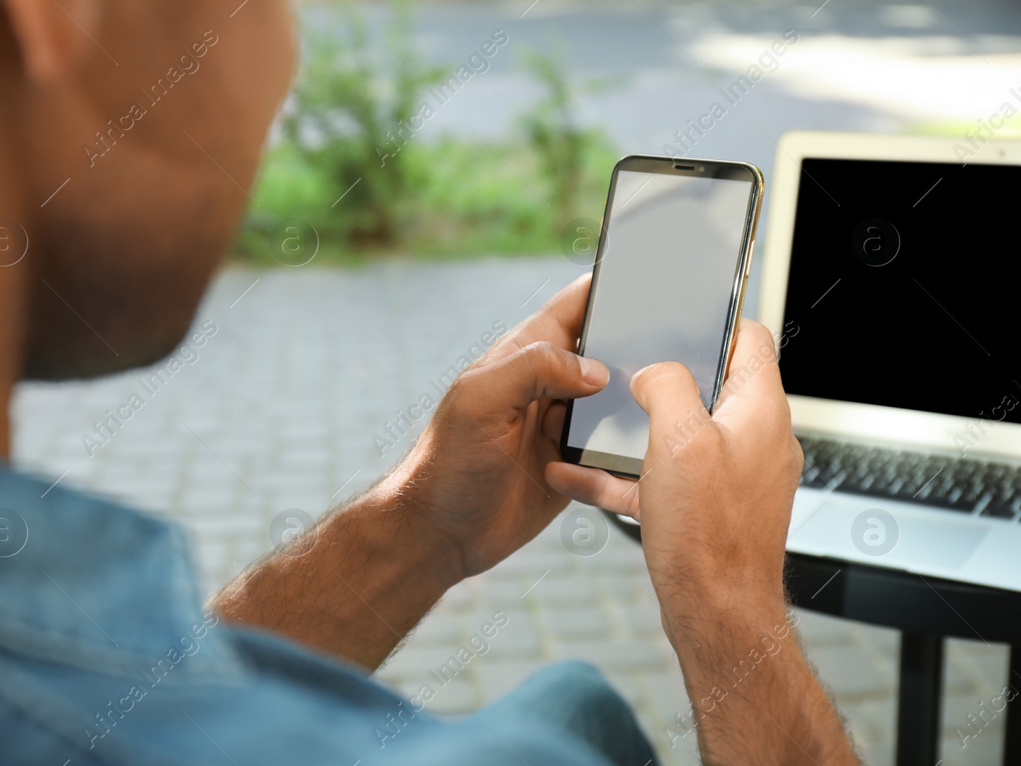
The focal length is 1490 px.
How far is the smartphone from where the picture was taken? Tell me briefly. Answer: Maybe 26.7 inches.
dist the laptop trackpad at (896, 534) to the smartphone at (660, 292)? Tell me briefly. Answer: Around 6.2 inches.
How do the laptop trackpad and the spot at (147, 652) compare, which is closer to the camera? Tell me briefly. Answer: The spot at (147, 652).
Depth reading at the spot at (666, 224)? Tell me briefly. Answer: 27.0 inches.
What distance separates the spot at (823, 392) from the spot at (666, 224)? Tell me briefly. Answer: It's about 6.7 inches.
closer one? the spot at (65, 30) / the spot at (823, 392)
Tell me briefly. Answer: That's the spot at (65, 30).
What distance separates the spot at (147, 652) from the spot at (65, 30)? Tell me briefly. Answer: Just about 6.6 inches.
